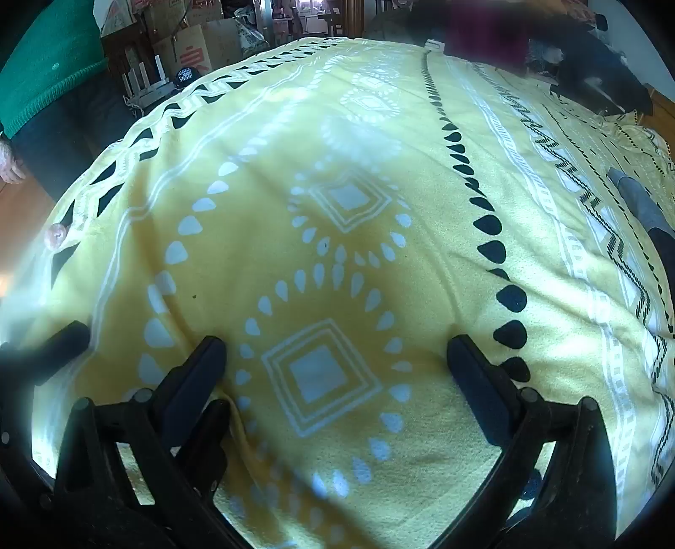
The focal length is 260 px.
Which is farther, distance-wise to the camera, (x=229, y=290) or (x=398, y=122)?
(x=398, y=122)

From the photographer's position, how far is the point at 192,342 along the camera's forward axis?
0.126 metres

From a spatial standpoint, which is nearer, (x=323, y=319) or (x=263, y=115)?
(x=323, y=319)

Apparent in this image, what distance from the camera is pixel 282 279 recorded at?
150mm

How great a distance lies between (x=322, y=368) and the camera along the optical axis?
0.125m

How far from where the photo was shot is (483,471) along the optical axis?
89mm

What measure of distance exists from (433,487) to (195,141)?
12.73 inches

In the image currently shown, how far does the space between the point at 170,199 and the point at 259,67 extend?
40.1 cm

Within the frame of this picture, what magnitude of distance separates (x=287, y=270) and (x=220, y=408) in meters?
0.087

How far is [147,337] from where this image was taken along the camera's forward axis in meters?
0.118

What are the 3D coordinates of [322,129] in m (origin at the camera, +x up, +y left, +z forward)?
(0.144, 0.013, 0.234)

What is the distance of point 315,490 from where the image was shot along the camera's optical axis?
3.60 inches

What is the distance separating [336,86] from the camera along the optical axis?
0.316 m

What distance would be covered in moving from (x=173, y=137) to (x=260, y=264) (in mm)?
200

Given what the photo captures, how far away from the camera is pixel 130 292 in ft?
0.411

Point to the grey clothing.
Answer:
(641, 203)

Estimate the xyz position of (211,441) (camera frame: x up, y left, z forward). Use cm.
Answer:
(-7.6, 5.6, 9.0)

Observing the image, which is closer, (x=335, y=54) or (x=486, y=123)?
(x=486, y=123)
